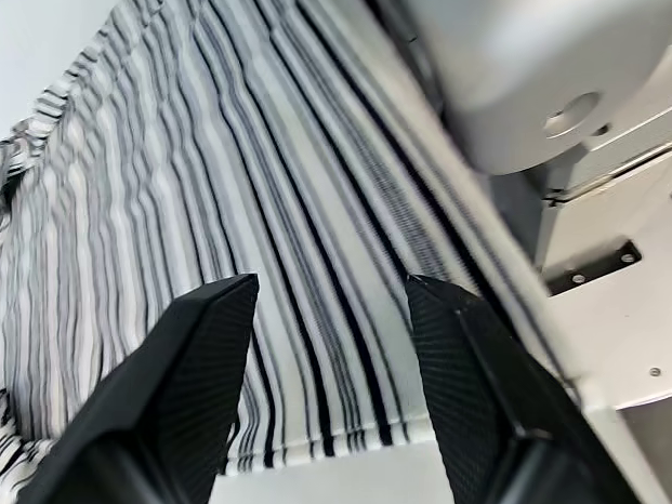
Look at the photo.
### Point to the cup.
I don't see the cup anywhere in the frame.

### How distant is the point at (285, 108) from the striped cloth near (209, 207)?
It comes to 7.1 centimetres.

